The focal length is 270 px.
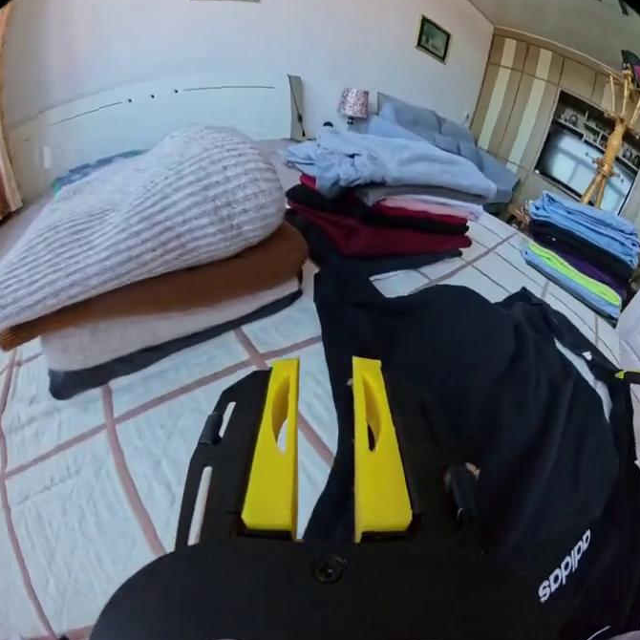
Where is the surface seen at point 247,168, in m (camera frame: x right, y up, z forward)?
(-0.085, 0.186, 0.297)

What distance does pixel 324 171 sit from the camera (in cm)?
42.6

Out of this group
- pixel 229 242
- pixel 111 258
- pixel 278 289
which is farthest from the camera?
pixel 278 289

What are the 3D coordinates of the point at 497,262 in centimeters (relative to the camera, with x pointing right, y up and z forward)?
(60.5, 21.9, 80.7)

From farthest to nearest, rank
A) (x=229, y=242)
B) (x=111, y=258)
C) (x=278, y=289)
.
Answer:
1. (x=278, y=289)
2. (x=229, y=242)
3. (x=111, y=258)

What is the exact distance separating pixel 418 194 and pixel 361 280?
20.8 centimetres

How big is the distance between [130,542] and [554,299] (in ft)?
3.953

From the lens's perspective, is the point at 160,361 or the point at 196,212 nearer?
the point at 196,212

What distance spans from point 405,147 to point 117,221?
552 millimetres

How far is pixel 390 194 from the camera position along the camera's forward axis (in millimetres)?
443

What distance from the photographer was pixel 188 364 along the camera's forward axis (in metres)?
0.376

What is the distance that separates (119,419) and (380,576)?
399mm

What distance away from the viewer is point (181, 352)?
390 mm

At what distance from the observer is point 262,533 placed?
5.3 cm

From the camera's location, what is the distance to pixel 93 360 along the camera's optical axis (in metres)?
0.292

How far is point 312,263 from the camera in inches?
22.95

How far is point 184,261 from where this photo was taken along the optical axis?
0.999ft

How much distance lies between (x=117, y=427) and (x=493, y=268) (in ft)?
3.325

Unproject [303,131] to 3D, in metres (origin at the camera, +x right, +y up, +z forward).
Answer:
(-0.151, 1.822, 2.266)

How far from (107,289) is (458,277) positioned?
0.742 meters

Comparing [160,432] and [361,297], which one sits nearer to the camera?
[160,432]

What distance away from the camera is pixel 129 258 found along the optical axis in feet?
0.811

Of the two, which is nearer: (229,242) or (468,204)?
(229,242)
